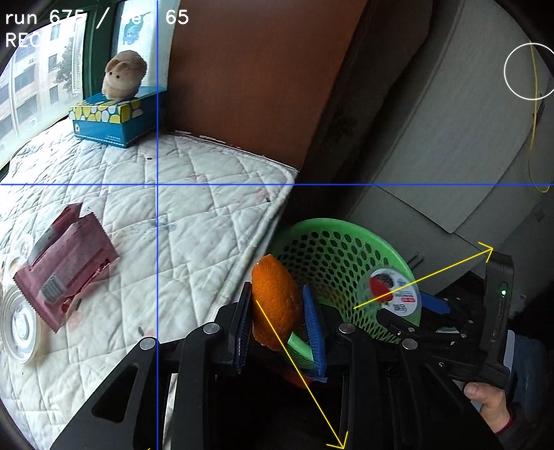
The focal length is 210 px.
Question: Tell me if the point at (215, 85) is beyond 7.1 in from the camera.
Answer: yes

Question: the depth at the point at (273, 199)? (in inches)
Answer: 11.5 in

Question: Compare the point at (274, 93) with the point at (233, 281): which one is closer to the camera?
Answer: the point at (233, 281)

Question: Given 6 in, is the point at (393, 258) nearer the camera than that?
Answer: no

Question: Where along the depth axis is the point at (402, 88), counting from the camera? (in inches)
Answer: 15.9 in

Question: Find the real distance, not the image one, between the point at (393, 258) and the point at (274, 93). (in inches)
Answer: 13.9 in

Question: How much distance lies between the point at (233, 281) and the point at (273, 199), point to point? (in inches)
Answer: 5.3 in

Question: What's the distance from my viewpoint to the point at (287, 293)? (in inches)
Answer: 4.4 in

